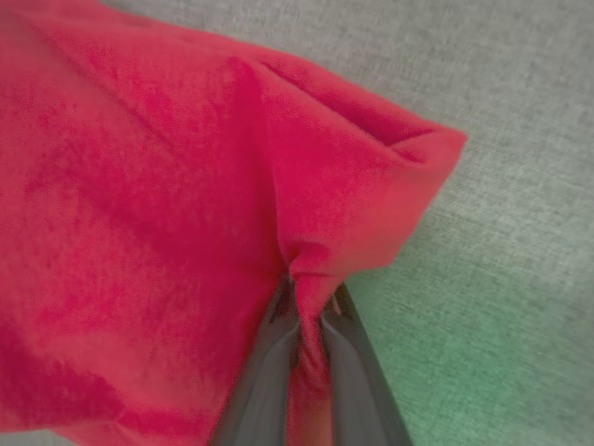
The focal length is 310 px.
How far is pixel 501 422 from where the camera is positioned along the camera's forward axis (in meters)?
0.089

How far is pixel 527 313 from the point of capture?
8.6cm

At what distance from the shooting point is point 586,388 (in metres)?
0.084

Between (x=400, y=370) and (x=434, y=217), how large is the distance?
48mm

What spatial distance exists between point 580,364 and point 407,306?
0.173ft

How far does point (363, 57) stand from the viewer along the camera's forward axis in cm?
9.1

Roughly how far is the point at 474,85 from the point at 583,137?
0.034 m

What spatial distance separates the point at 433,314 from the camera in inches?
3.54

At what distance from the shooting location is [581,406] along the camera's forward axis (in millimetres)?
85

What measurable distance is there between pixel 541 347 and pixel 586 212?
0.041 metres

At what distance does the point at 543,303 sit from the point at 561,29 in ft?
0.264

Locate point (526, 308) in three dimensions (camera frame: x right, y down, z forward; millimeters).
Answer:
(67, 25, 86)

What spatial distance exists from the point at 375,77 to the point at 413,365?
0.289ft

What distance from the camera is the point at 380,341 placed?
3.67 inches

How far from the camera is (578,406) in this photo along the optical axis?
0.279 feet

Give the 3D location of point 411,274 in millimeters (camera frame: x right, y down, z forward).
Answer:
(34, 16, 90)

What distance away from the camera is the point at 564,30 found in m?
0.084

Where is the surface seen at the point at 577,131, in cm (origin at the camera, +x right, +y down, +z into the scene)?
(8.1, -2.6, 8.3)
